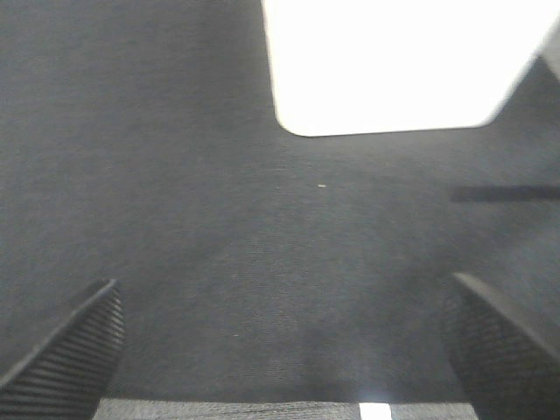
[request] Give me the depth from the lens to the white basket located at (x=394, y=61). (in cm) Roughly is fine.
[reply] 37 cm
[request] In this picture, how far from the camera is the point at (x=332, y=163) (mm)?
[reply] 430 mm
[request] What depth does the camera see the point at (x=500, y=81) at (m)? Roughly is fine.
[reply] 0.40 m
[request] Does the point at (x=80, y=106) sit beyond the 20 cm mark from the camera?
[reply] yes
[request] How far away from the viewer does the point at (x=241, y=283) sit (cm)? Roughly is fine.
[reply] 36 cm
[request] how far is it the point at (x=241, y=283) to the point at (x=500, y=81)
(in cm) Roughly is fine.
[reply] 30 cm
